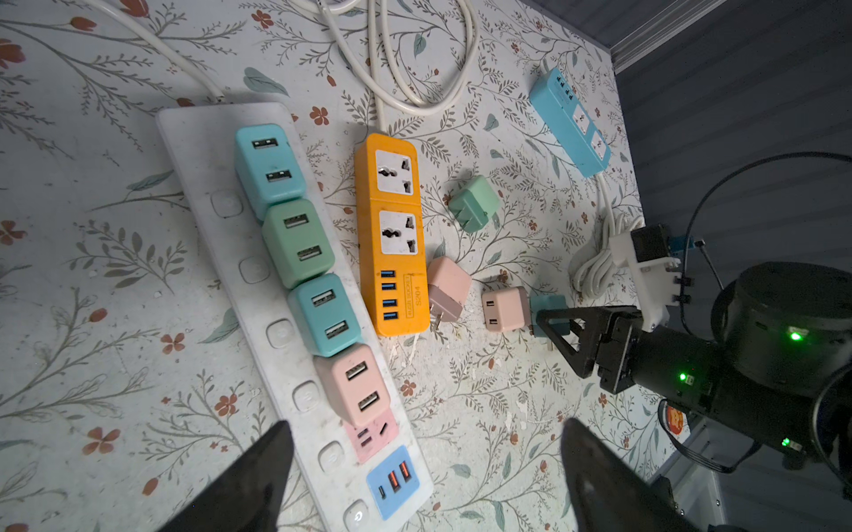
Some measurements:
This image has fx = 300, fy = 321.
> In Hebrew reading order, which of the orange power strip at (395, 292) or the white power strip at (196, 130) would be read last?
The white power strip.
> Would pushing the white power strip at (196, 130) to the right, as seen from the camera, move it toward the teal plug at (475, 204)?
Yes.
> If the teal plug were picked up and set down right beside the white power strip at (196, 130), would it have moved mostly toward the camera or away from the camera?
Toward the camera.
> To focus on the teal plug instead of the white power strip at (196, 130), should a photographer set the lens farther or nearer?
Farther.
